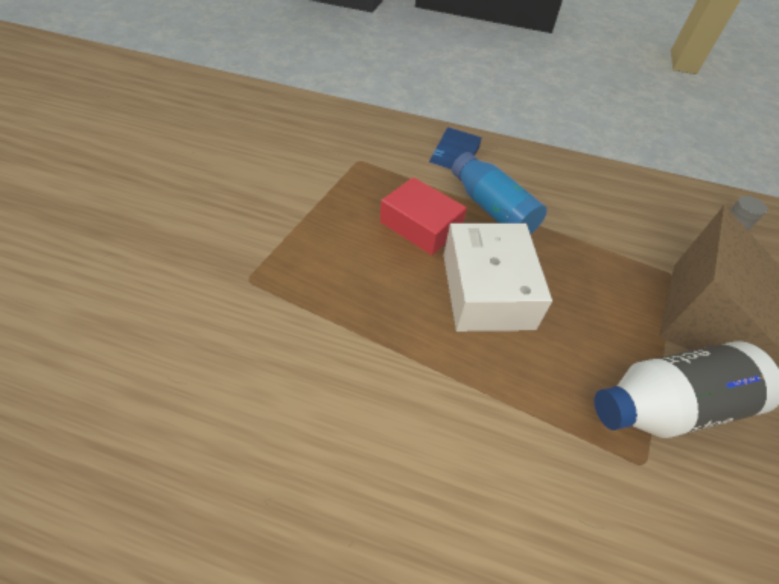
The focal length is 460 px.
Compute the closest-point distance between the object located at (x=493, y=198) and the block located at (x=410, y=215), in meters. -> 0.030
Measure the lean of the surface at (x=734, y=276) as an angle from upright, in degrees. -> 61
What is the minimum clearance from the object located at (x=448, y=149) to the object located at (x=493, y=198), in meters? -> 0.011
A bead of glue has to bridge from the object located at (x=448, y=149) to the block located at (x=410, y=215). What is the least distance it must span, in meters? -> 0.073
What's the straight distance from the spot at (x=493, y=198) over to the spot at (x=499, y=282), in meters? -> 0.124
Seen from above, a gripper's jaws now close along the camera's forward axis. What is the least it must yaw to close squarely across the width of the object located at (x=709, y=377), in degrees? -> 14
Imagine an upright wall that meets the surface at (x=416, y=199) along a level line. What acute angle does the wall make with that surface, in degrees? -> 90
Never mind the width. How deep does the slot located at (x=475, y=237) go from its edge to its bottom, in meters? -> 0.006
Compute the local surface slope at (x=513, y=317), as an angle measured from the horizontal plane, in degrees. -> 90
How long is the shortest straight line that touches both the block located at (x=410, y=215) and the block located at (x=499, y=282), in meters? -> 0.008
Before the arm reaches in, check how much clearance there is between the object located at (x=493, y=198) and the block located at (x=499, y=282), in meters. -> 0.013
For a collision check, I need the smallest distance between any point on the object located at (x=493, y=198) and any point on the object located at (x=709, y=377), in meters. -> 0.169
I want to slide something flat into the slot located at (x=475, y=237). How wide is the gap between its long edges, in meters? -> 0.011
